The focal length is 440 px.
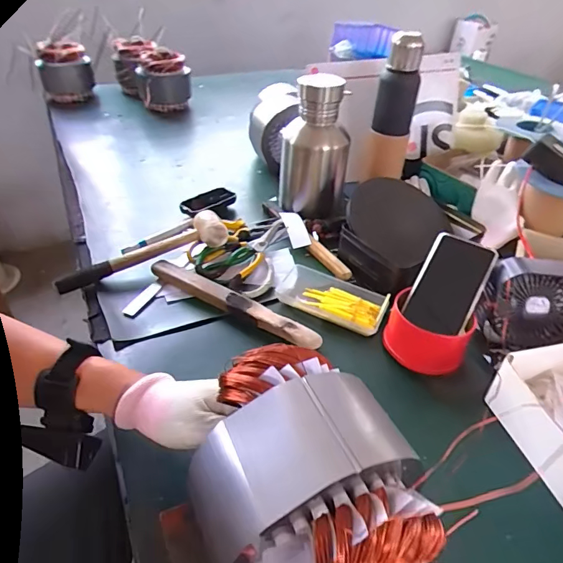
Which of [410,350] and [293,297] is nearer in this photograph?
[410,350]

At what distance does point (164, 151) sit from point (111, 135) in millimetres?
159

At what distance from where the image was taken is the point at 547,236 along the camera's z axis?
730mm

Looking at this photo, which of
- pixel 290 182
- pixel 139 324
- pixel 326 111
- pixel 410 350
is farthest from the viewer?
pixel 290 182

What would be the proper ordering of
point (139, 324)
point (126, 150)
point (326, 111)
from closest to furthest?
1. point (139, 324)
2. point (326, 111)
3. point (126, 150)

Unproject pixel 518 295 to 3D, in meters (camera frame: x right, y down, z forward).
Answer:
(0.303, 0.018, 0.556)

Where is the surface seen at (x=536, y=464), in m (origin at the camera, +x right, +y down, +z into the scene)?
(0.237, 0.171, 0.405)

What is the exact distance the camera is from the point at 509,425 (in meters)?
0.424

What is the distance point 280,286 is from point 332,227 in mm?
176

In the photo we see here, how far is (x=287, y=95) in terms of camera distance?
93.3 centimetres

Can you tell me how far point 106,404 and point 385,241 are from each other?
0.528 metres

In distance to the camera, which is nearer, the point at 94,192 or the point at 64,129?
the point at 94,192

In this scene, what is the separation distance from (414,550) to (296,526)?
0.064 meters

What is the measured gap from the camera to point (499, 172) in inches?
31.01

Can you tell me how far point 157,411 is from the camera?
0.362 metres

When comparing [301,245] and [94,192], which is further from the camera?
[94,192]

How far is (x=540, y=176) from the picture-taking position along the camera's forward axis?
0.704 meters

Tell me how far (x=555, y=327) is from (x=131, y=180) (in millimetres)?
856

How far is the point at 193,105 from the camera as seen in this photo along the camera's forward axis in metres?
1.356

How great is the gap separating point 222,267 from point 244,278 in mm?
39

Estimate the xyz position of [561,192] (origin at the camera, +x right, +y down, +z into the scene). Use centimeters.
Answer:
(43.4, -13.9, 67.5)

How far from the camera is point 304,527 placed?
24.5 centimetres

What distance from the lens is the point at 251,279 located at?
663mm
